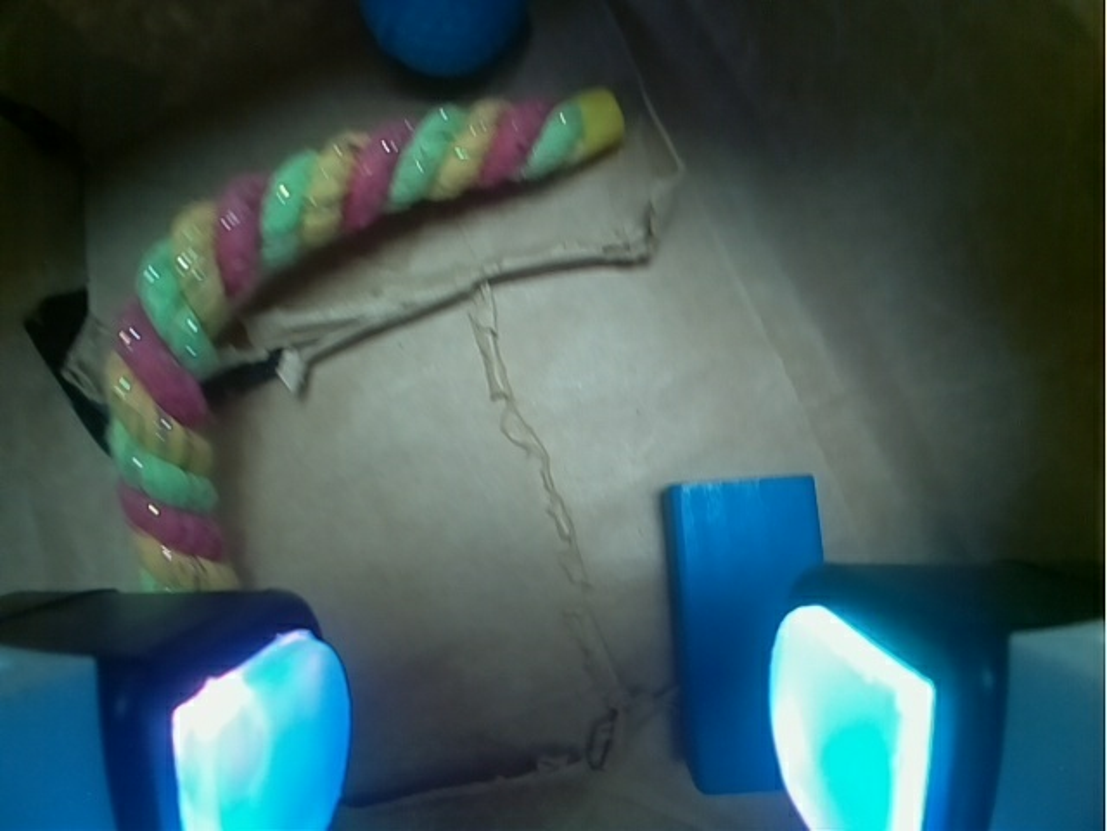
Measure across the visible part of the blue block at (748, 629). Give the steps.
True span: about 6.2 cm
Opposite edges: (739, 481), (758, 792)
Span in pixels = sqrt((758 - 739)^2 + (792 - 481)^2) = 312 px
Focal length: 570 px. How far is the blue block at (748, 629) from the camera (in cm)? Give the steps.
Depth = focal length * true span / span in pixels = 570 * 6.2 / 312 = 11.3 cm
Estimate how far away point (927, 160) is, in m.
0.105
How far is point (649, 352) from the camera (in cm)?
13.5
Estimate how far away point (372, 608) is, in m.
0.134
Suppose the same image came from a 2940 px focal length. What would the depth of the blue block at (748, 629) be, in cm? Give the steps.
Depth = focal length * true span / span in pixels = 2940 * 6.2 / 312 = 58.4 cm
